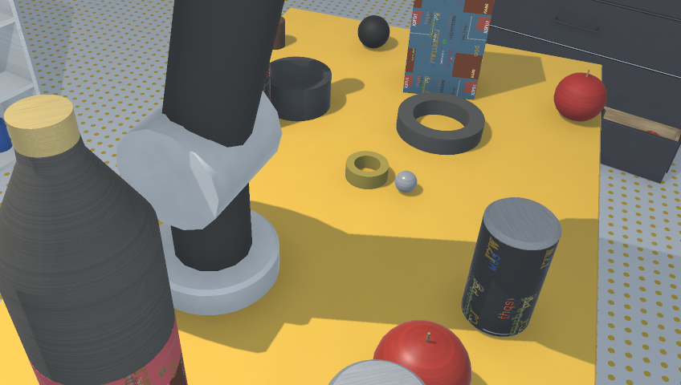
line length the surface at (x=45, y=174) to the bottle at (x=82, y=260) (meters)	0.045
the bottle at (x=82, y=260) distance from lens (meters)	0.315
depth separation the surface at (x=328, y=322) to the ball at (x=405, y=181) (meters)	0.138
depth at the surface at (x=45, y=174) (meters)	0.302
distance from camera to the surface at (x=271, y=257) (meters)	0.617
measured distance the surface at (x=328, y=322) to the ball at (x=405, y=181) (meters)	0.212
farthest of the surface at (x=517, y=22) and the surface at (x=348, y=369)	surface at (x=517, y=22)
